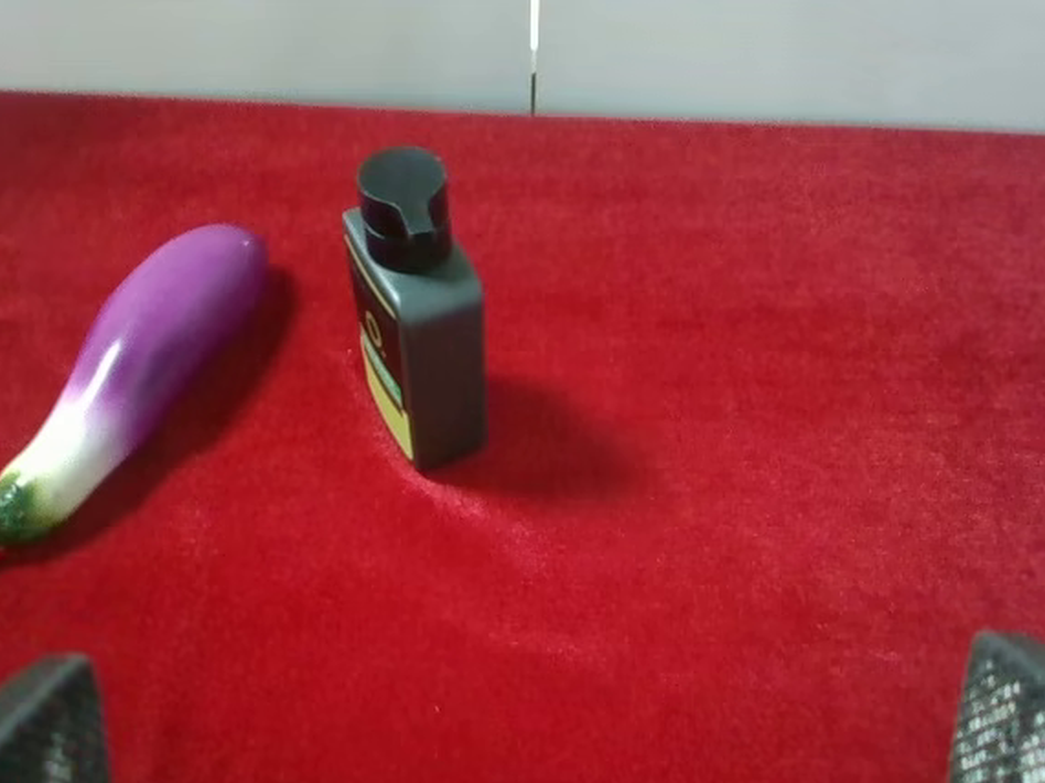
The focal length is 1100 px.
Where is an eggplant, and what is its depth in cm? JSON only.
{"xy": [114, 375], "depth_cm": 44.3}
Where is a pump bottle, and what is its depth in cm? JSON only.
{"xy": [420, 337], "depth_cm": 38.6}
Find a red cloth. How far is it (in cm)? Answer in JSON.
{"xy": [727, 606], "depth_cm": 41.5}
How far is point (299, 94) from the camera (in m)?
0.63
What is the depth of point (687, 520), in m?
0.44
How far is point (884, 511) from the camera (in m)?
0.44
